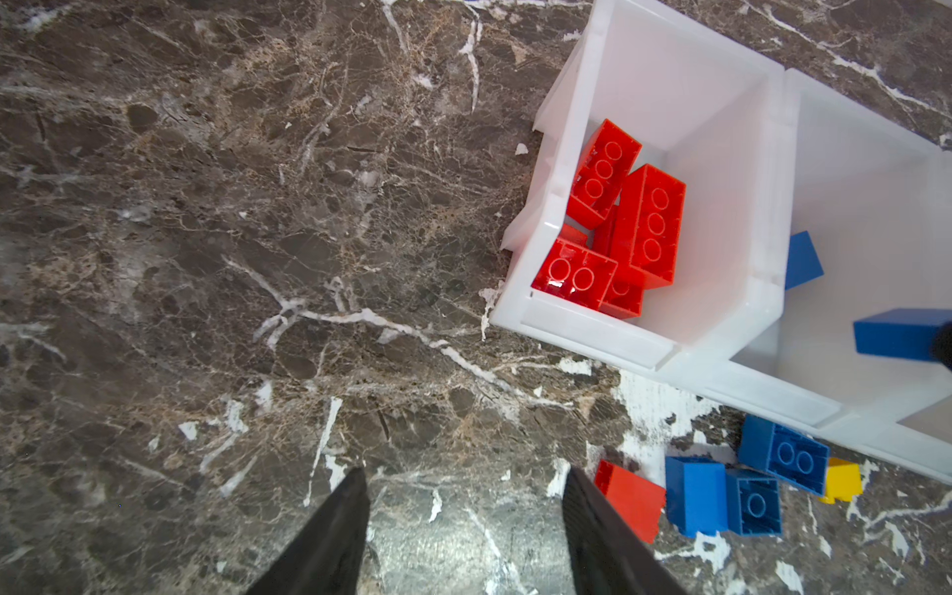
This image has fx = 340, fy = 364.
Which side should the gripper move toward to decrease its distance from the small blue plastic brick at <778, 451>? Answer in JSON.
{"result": "right"}
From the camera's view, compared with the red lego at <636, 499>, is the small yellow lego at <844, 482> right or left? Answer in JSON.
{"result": "right"}
